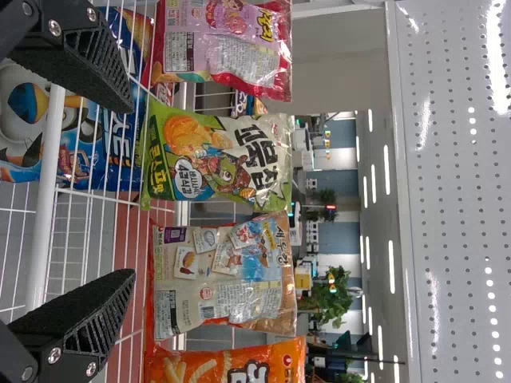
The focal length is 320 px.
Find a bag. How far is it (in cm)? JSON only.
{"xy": [203, 157], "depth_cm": 42.5}
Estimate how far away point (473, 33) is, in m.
0.456
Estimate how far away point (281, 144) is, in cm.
48.7
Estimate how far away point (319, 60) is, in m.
1.640
